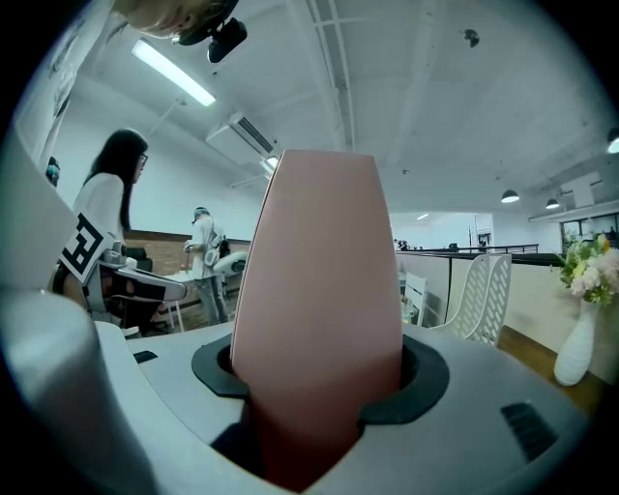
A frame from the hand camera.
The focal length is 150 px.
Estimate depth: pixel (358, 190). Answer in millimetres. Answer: 96
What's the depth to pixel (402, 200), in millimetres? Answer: 3582
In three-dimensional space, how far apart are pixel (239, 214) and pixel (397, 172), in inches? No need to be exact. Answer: 173
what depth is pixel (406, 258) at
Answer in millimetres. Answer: 1654
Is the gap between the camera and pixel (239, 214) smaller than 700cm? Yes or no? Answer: Yes.
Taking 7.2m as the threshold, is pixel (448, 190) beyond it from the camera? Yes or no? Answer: No.
